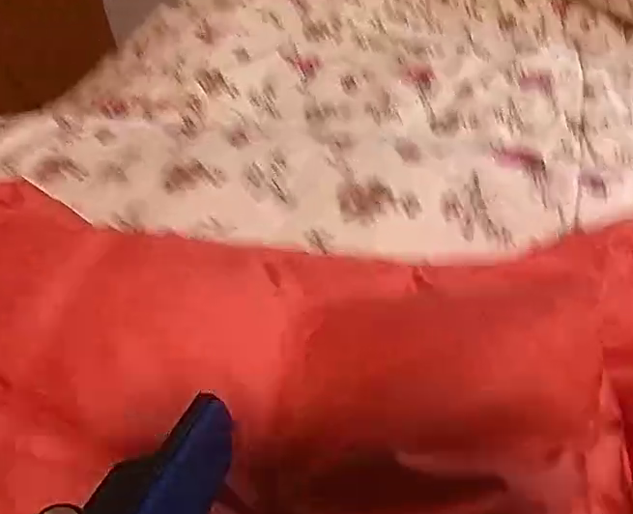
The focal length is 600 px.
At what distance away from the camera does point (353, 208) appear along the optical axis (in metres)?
0.267

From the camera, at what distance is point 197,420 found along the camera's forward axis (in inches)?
4.08

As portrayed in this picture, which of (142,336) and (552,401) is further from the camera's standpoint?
(142,336)

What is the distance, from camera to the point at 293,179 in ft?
0.951

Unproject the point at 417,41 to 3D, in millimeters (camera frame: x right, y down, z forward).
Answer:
(88, -198, 513)

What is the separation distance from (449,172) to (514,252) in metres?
0.059

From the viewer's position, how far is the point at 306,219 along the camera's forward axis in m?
0.268

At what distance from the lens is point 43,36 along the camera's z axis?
1393 millimetres

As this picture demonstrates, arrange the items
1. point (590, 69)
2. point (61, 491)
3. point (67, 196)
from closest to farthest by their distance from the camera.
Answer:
point (61, 491) < point (67, 196) < point (590, 69)

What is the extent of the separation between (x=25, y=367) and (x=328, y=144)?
0.202 meters

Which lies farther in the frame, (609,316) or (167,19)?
(167,19)

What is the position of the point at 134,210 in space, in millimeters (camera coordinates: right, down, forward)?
(-94, -23, 296)

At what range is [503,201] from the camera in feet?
0.834

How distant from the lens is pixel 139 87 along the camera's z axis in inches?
19.00

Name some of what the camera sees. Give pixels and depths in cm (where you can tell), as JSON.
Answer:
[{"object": "jacket", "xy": [335, 334]}, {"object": "bedspread", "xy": [626, 104], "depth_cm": 37.6}]

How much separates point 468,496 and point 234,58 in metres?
0.458

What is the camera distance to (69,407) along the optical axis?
0.141 metres
